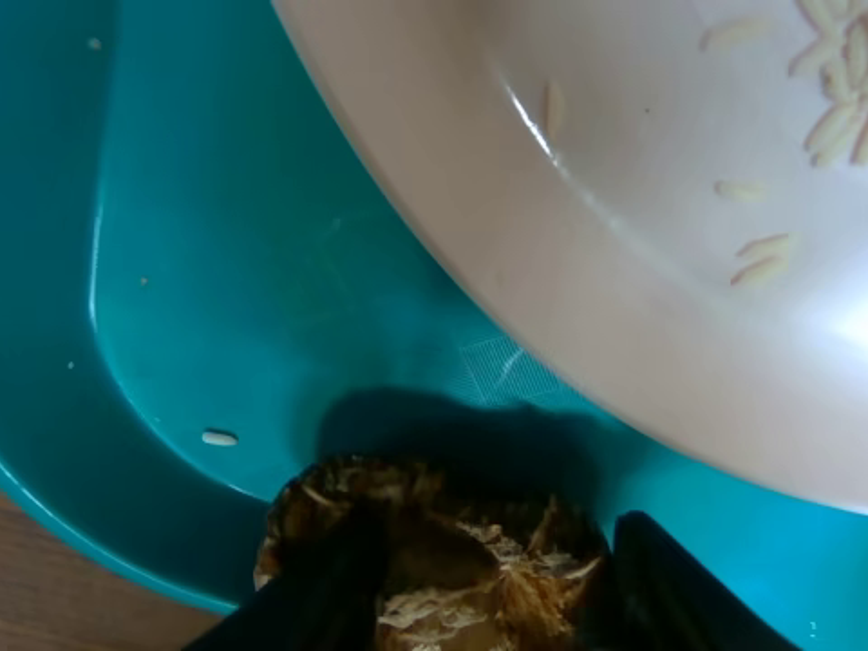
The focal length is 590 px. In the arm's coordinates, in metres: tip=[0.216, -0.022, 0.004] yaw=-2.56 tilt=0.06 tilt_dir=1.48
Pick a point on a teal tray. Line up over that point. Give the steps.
Teal tray: pixel (183, 279)
Where the gripper would land: (496, 535)
Offset right in the picture ≈ -0.048 m
Offset up in the picture ≈ 0.039 m
Picture right, in the arm's axes = (cos(yaw), sin(yaw)) = (cos(-2.56), sin(-2.56)) = (-0.836, -0.549)
Picture up, in the arm's axes = (-sin(yaw), cos(yaw)) = (0.549, -0.836)
Move = offset right × picture right + offset up × picture up = -0.048 × (-0.836, -0.549) + 0.039 × (0.549, -0.836) = (0.062, -0.006) m
Goal = tip + move = (0.216, -0.022) + (0.062, -0.006) = (0.278, -0.028) m
Length of the move = √(0.062² + (-0.006)²) = 0.062 m
Lined up to begin with (within 0.02 m)? 0.062 ≥ 0.02, so no
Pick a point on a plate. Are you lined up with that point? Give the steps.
Plate: pixel (827, 380)
Where the gripper would land: (496, 535)
Offset right in the picture ≈ 0.047 m
Offset up in the picture ≈ 0.029 m
Picture right, in the arm's axes = (cos(yaw), sin(yaw)) = (cos(-2.56), sin(-2.56)) = (-0.836, -0.549)
Picture up, in the arm's axes = (-sin(yaw), cos(yaw)) = (0.549, -0.836)
Move = offset right × picture right + offset up × picture up = 0.047 × (-0.836, -0.549) + 0.029 × (0.549, -0.836) = (-0.023, -0.050) m
Goal = tip + move = (0.216, -0.022) + (-0.023, -0.050) = (0.193, -0.072) m
Length of the move = √((-0.023)² + (-0.050)²) = 0.055 m
Lined up (within 0.02 m)? 0.055 ≥ 0.02, so no
